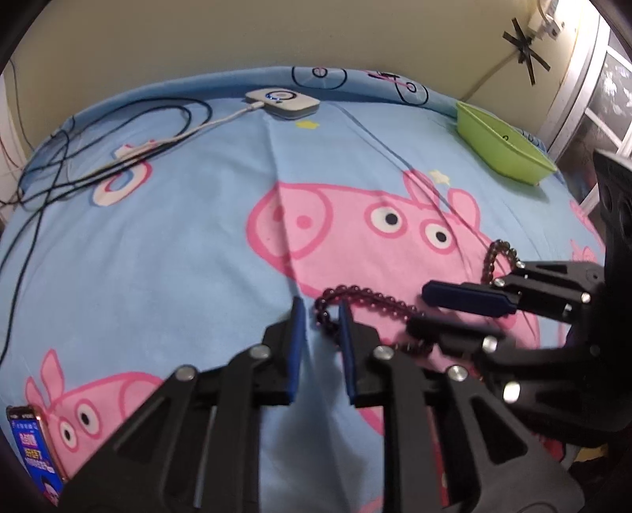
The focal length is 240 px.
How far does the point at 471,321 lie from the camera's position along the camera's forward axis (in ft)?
0.445

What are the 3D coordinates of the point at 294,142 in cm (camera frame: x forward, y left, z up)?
(22.3, 2.4, 10.6)

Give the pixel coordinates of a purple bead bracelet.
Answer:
(367, 300)

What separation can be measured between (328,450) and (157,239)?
0.162 meters

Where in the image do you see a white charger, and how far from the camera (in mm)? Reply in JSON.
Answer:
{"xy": [283, 103], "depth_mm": 256}

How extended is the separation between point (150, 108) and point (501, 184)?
19.94 inches

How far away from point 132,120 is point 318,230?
318mm

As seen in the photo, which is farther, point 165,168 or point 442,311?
point 165,168

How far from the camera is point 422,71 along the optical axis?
1.042ft

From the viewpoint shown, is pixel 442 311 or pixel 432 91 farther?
pixel 432 91

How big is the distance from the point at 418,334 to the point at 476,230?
128 mm

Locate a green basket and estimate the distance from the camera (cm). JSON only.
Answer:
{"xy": [502, 146], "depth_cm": 23.9}

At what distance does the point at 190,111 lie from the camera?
0.252 m

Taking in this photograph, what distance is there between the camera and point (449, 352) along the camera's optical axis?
0.098 meters

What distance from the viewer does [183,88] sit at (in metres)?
0.252

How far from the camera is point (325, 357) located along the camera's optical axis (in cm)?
11.5

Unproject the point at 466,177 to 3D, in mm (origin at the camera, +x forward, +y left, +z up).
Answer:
(240, -173, 86)

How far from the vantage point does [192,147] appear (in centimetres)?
20.4

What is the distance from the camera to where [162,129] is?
0.221 m

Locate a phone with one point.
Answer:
(32, 446)

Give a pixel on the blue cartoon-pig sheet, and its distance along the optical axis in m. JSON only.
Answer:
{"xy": [178, 237], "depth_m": 0.143}

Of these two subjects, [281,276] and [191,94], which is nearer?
[281,276]
